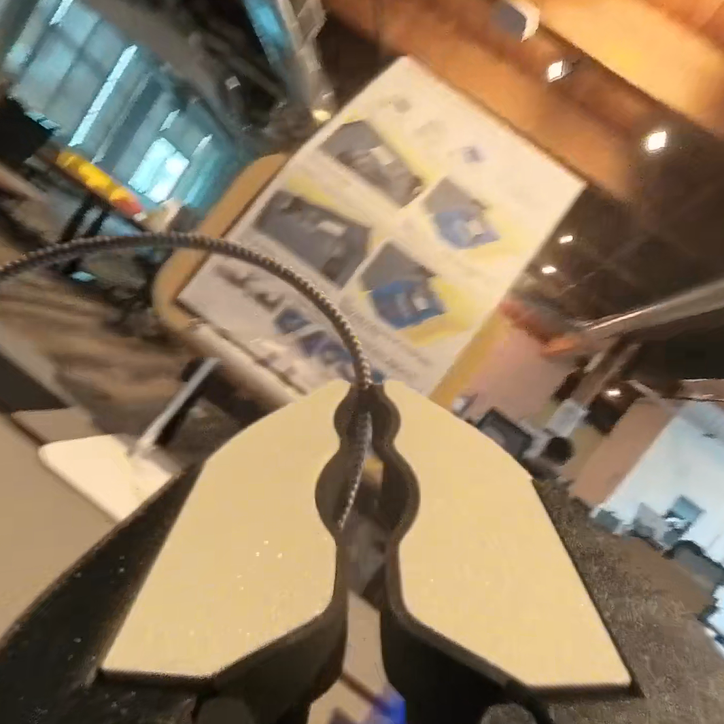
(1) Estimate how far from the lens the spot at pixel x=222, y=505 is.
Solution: 8 centimeters
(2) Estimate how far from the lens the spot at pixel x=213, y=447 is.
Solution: 323 centimeters
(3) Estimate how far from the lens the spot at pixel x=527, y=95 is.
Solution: 453 centimeters
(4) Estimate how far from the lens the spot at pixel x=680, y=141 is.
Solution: 396 centimeters
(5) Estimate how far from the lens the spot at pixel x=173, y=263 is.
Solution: 61 centimeters
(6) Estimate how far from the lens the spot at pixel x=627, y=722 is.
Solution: 5 centimeters
